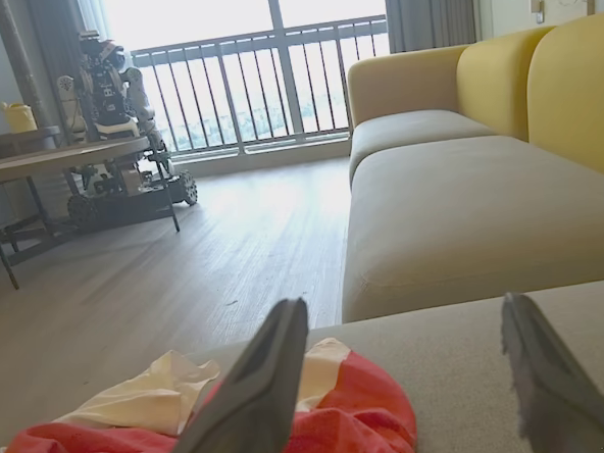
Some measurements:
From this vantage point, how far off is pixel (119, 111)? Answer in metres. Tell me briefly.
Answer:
Roughly 2.76 m.
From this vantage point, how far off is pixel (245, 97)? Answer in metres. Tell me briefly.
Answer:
Roughly 3.85 m.
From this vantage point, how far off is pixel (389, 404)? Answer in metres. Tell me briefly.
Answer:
Roughly 0.34 m.
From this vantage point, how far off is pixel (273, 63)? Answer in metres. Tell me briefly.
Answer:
Roughly 3.76 m.
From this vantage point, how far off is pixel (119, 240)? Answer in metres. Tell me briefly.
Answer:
Roughly 2.57 m.
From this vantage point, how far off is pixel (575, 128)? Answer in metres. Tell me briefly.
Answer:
Roughly 1.15 m.
